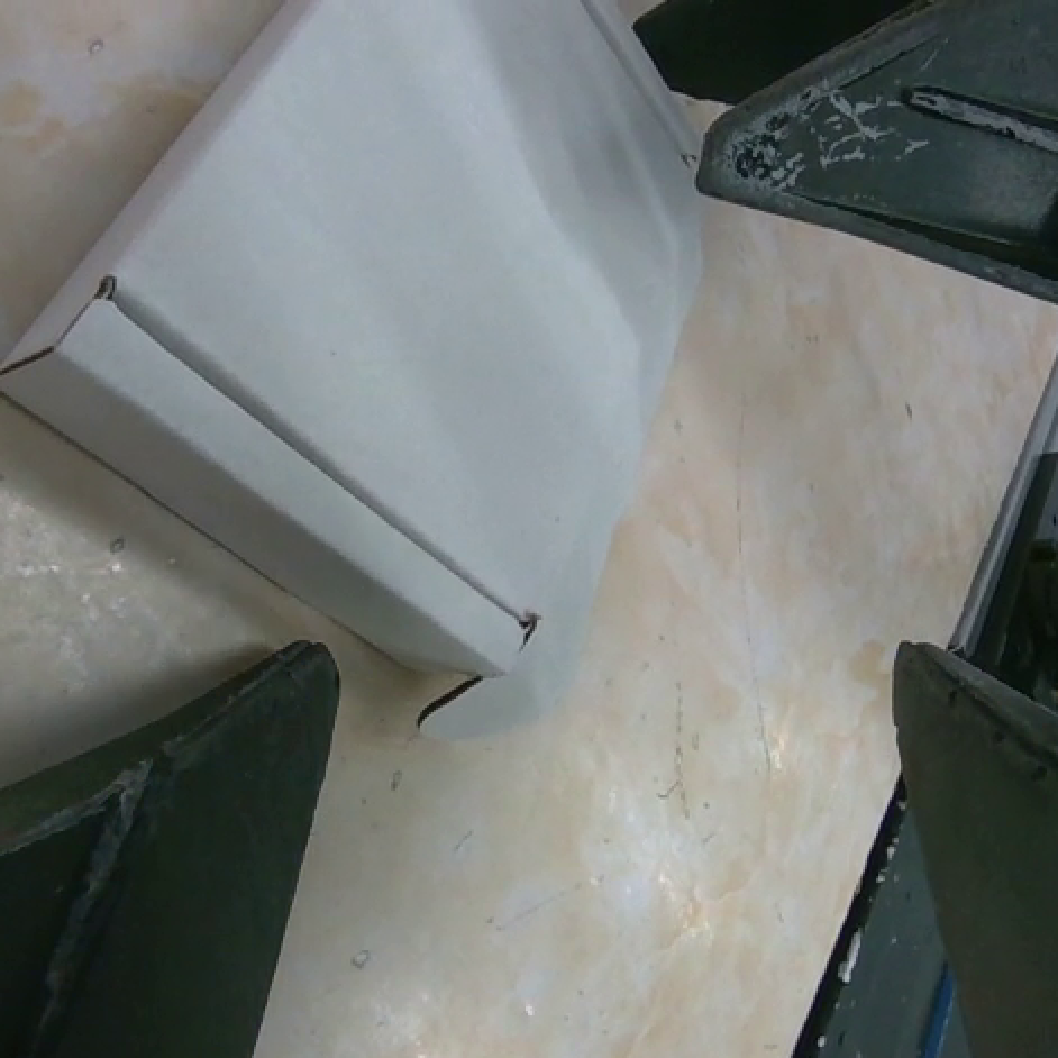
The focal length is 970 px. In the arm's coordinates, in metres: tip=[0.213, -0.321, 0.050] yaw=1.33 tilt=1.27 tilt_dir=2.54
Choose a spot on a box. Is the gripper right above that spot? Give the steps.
Box: pixel (351, 342)
Where the gripper would land: (472, 678)
Gap right in the image ≈ -0.044 m
Gap up in the image ≈ 0.041 m
Image right, in the arm's axes = (cos(yaw), sin(yaw)) = (cos(1.33), sin(1.33)) = (0.238, 0.971)
Image up, in the arm's axes = (-sin(yaw), cos(yaw)) = (-0.971, 0.238)
Move = gap right × image right + gap up × image up = -0.044 × (0.238, 0.971) + 0.041 × (-0.971, 0.238) = (-0.050, -0.033) m
Goal = tip + move = (0.213, -0.321) + (-0.050, -0.033) = (0.163, -0.354) m
Length of the move = √((-0.050)² + (-0.033)²) = 0.060 m
Lined up (within 0.02 m)? 0.060 ≥ 0.02, so no
